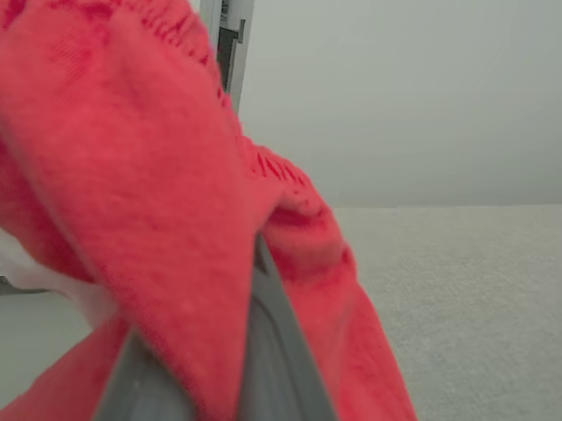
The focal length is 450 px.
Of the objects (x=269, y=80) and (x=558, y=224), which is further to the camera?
(x=269, y=80)

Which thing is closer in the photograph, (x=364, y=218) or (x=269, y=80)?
(x=364, y=218)

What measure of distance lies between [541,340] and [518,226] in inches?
7.15

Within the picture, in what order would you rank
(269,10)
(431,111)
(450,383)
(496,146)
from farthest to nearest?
(496,146) > (431,111) > (269,10) > (450,383)

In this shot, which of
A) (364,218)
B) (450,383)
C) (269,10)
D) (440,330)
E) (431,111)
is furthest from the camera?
(431,111)

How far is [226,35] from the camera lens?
2.093ft

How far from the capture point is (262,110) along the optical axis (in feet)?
2.367

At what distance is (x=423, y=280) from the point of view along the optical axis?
1.266ft

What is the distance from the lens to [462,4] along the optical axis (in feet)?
2.415

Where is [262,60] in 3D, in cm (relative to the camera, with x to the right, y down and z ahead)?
(-2.9, -23.3, 67.4)

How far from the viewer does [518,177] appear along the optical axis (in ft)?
3.324

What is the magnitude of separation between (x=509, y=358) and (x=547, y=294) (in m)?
0.101

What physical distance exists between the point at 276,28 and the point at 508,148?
0.572 meters

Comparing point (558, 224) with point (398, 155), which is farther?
point (398, 155)

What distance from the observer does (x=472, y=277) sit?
39.9 cm

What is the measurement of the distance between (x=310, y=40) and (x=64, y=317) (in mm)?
623

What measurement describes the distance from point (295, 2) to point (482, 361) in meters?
0.533

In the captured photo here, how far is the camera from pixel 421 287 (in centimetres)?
37.6

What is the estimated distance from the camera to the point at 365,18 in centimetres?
69.4

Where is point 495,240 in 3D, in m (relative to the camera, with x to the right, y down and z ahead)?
(0.207, 0.028, 0.463)

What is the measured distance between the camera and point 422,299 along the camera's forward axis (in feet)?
1.194

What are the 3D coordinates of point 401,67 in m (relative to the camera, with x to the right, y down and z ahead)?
(0.200, -0.242, 0.764)

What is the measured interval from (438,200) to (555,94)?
0.298 metres
